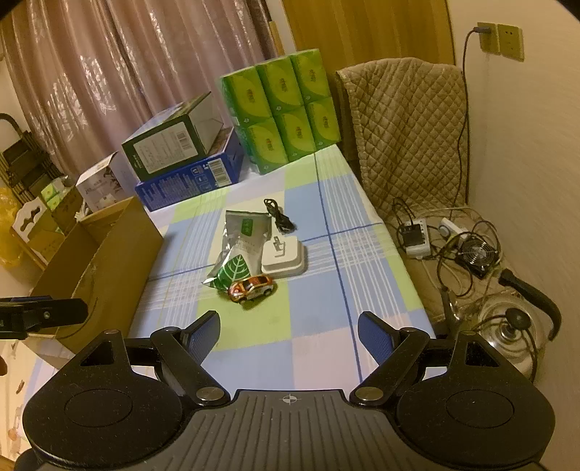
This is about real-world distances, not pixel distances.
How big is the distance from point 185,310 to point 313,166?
1.410 ft

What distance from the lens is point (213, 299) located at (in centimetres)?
41.3

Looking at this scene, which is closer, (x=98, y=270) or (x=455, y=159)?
(x=98, y=270)

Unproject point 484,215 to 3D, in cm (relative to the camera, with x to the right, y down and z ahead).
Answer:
(67.3, -12.0, 75.6)

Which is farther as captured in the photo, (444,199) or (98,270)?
(444,199)

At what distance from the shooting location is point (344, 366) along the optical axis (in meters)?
0.28

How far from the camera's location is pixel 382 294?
0.34 meters

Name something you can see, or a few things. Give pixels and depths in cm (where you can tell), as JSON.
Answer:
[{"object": "quilted chair", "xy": [402, 130], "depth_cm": 69.7}, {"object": "open cardboard box", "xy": [109, 261], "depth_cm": 39.0}, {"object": "white charger", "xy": [284, 257], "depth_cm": 39.6}, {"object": "black cable", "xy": [279, 217]}, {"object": "glass kettle", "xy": [508, 326]}, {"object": "small toy car", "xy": [252, 286], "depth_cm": 37.0}]

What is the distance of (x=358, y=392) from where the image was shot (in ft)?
0.19

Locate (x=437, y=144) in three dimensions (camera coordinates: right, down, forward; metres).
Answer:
(0.468, -0.334, 0.718)

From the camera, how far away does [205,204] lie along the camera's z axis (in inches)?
24.92

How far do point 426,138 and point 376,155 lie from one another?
0.601ft

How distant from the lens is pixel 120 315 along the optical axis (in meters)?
0.39

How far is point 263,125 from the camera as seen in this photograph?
1.928 feet

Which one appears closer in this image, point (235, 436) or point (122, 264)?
point (235, 436)

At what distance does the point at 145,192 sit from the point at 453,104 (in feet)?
3.10

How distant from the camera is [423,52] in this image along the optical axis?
0.58 m

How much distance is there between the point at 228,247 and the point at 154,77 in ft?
4.81
